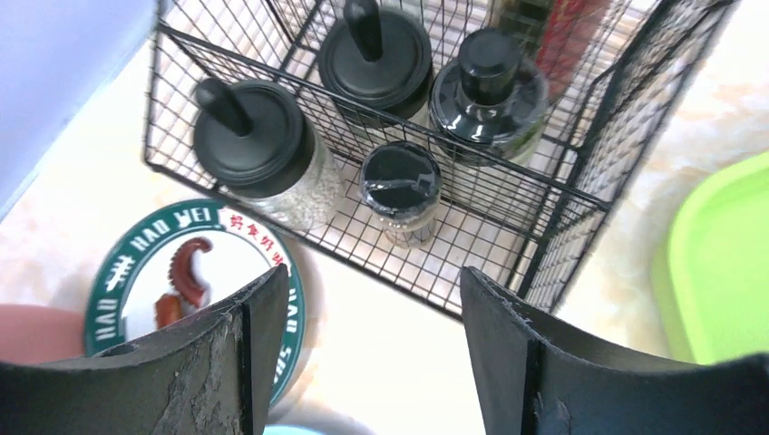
[request] Which side of the frame should the basket located at (x=544, y=180) be slid toward to align with the gripper?
[reply] Left.
[request] Tell me whether the basket located at (x=544, y=180) is left or right of the small black-capped jar located at (x=399, y=187) in the image.
[reply] Right.
[request] moving the gripper 9 centimeters forward: do the fingertips end up short of the basket located at (x=544, y=180)? Answer yes or no.
[reply] No.
